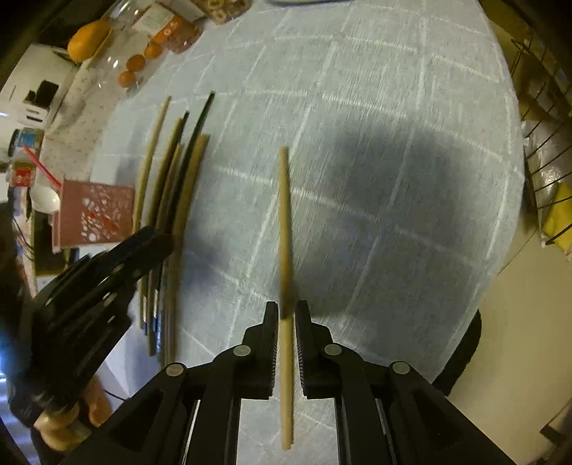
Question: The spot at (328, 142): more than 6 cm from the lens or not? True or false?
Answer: True.

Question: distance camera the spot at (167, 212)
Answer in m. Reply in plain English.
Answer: The spot at (167, 212) appears at a camera distance of 0.184 m.

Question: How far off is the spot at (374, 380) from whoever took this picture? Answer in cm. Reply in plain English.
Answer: Measured from the camera, the spot at (374, 380) is 6.3 cm away.

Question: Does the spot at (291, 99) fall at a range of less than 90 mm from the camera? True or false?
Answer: False.

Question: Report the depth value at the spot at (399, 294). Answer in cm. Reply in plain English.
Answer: The z-distance from the camera to the spot at (399, 294) is 11.2 cm.

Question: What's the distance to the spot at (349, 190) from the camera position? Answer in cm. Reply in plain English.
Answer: The distance from the camera to the spot at (349, 190) is 12.2 cm.

